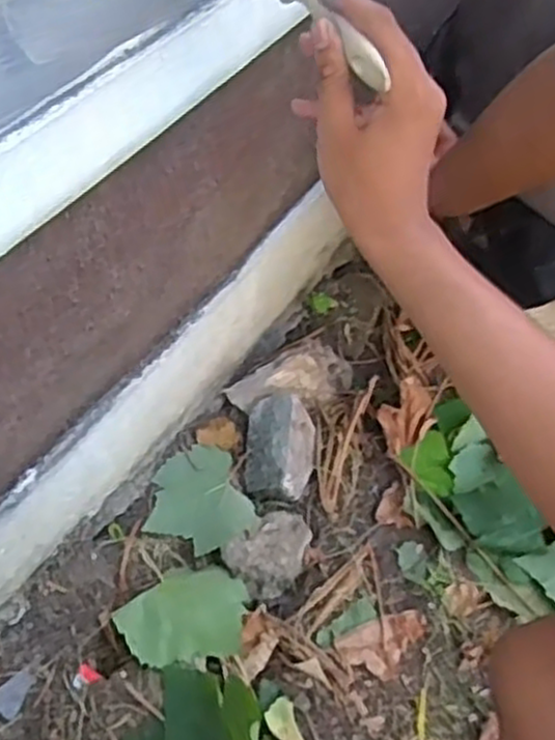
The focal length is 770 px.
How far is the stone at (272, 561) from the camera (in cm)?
92.8
